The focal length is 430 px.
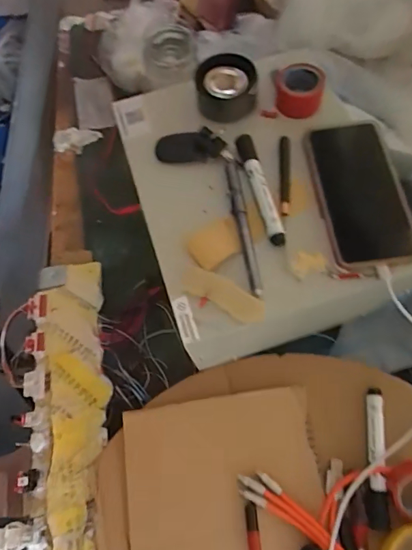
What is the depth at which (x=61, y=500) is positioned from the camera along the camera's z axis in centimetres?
43.6

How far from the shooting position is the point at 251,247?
41.5 centimetres

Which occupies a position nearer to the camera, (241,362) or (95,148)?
(241,362)

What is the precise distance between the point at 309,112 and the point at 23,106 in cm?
140.0

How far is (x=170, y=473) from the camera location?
1.447 feet

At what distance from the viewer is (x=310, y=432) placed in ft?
1.495

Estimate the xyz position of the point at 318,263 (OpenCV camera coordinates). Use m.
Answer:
(0.108, -0.011, 0.409)

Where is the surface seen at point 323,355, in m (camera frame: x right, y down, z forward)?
(0.135, 0.092, 0.494)

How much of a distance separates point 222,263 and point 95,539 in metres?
0.298

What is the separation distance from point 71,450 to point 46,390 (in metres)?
0.076

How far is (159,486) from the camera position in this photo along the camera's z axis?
436mm

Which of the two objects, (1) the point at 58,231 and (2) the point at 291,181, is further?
(1) the point at 58,231

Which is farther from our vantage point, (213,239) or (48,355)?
(48,355)

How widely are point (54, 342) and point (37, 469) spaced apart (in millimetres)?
141

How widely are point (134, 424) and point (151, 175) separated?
0.273m

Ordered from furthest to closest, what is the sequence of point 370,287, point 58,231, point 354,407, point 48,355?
point 58,231 > point 48,355 > point 354,407 > point 370,287

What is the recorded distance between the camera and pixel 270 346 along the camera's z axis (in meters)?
0.503

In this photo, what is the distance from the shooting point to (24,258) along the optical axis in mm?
1280

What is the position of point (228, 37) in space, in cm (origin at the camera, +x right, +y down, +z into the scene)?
(3.2, -34.8, 62.9)

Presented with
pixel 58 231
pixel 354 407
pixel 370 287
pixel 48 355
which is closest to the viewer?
pixel 370 287

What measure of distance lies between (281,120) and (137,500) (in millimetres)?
440

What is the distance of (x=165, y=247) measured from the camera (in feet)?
1.429

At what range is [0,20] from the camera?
193.7 cm
